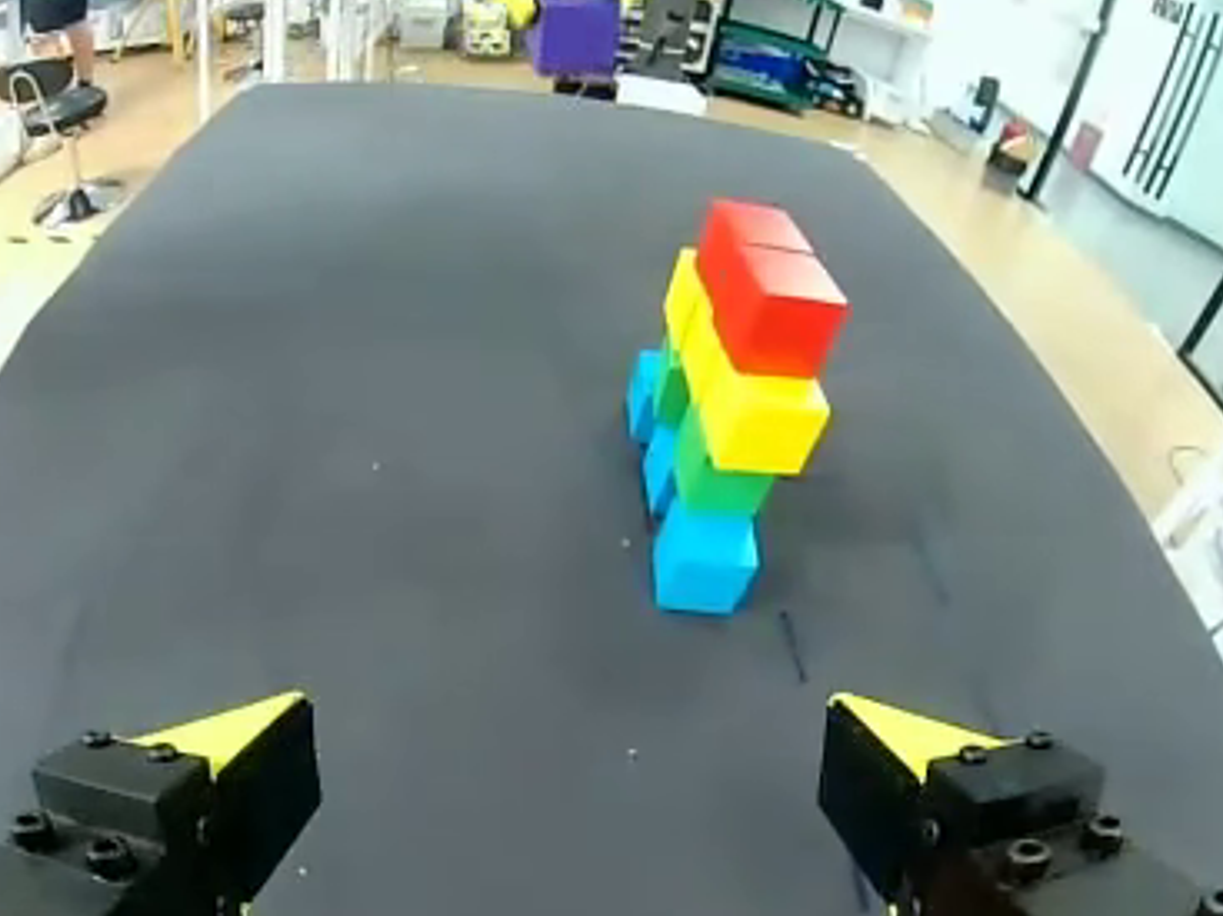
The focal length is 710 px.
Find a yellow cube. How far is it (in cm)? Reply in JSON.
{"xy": [761, 424], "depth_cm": 21.0}
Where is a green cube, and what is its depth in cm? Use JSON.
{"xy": [718, 491], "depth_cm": 23.3}
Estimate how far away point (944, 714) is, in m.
0.24
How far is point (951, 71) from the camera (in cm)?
386.5
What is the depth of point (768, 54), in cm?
357.5
